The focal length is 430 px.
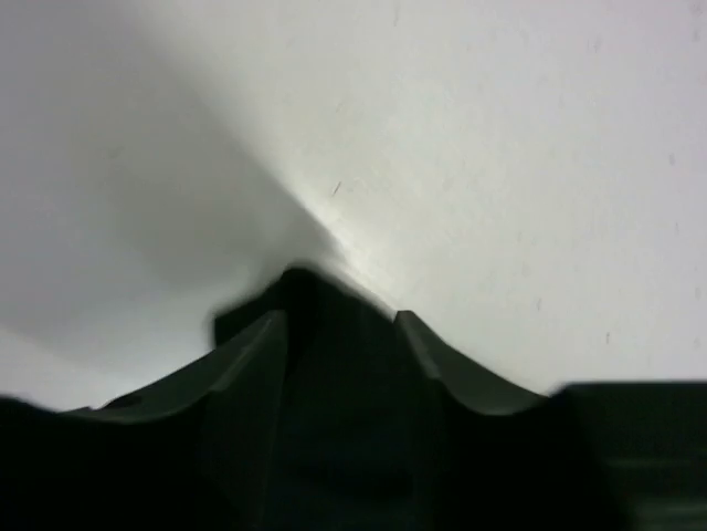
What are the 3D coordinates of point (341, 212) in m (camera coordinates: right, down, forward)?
(-0.006, -0.023, 0.169)

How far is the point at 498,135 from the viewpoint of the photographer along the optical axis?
0.186 metres

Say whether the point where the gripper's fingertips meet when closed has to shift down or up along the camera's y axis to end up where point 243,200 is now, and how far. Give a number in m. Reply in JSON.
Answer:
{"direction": "up", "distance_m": 0.042}

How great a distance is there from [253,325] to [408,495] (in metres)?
0.157

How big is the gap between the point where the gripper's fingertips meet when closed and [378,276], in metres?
0.040

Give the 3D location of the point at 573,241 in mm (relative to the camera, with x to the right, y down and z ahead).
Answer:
(112, -15, 222)

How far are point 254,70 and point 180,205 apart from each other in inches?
2.02

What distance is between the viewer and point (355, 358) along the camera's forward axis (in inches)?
7.55

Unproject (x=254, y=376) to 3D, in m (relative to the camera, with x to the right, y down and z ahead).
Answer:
(-0.025, 0.026, 0.105)

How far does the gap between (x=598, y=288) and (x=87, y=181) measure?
0.247 meters

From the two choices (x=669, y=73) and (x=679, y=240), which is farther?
(x=679, y=240)

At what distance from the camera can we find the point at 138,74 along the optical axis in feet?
0.429

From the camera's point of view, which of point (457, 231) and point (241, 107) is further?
point (457, 231)

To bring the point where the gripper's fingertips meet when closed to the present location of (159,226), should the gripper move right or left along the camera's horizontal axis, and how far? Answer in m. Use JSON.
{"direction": "left", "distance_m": 0.061}

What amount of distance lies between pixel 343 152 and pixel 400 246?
4.7 centimetres

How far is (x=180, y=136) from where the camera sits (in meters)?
0.140

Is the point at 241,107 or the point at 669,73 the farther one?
the point at 669,73

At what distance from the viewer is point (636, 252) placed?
24.4 centimetres

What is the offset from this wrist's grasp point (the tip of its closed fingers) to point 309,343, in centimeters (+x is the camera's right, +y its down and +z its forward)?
(-1.4, 1.4, 3.2)

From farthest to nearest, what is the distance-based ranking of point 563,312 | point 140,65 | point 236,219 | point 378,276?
point 563,312, point 378,276, point 236,219, point 140,65

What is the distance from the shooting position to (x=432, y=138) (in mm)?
174

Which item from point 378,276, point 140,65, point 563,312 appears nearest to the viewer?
point 140,65

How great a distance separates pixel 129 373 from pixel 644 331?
28.8 centimetres

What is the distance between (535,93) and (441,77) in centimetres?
4.8

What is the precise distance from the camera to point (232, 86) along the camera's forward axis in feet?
0.463

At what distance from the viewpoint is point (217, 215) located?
15.2cm

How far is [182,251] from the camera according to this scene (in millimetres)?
151
